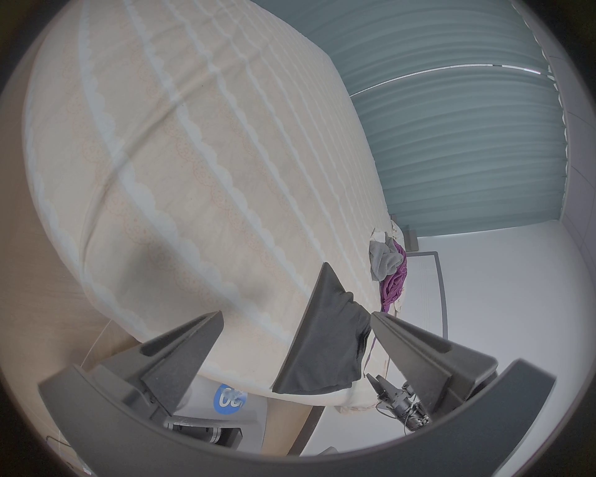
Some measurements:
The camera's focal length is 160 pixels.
does the camera sit more than 11 centimetres from the point at <236, 274>
Yes or no?
yes

Judging from the image, how far is the point at <236, 274> from the point at <253, 213>?
My estimate is 7.1 centimetres.

is the point at <336, 137> more distant from the lens than the point at <347, 283>
Yes or no?
yes

What depth would a depth sensor at the camera report for the point at <178, 193>?
11.5 centimetres or so.

